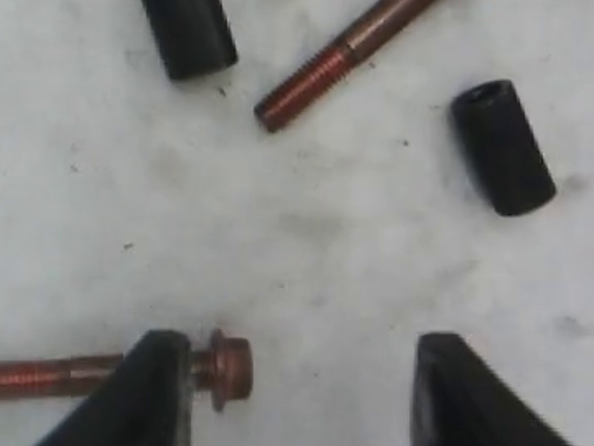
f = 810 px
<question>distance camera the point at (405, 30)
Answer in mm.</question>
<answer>210 mm.</answer>
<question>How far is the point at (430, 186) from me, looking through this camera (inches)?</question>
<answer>Roughly 8.8 in.</answer>
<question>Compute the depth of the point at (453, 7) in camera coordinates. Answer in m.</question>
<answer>0.212 m from the camera.</answer>
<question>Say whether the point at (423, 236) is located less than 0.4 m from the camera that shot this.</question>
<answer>yep</answer>
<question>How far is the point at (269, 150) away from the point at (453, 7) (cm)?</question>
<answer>6.3 cm</answer>
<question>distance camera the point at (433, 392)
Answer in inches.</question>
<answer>4.3 in.</answer>
